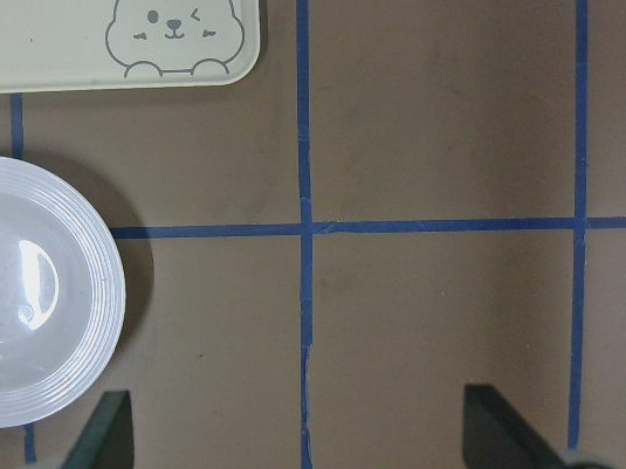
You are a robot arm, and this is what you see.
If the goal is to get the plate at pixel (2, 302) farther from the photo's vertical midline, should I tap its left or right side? right
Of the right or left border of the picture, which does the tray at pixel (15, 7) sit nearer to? left
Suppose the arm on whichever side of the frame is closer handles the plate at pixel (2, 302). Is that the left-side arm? yes
